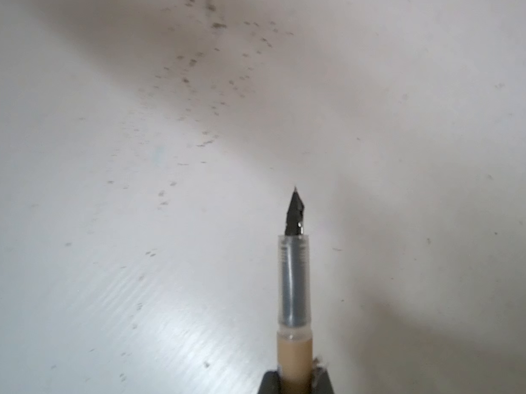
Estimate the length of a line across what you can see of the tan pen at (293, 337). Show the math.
Actual size ~ 1.1 cm
Opposite edges: (277, 337), (312, 337)
Size in the image = 312 - 277 = 35 px
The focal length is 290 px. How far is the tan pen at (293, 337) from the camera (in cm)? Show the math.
Depth = focal length * actual size / size in the image = 290 * 1.1 / 35 = 9.1 cm
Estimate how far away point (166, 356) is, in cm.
15.8
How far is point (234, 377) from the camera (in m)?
0.15
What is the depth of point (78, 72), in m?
0.21
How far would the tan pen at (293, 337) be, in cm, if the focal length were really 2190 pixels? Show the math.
Depth = focal length * actual size / size in the image = 2190 * 1.1 / 35 = 68.8 cm
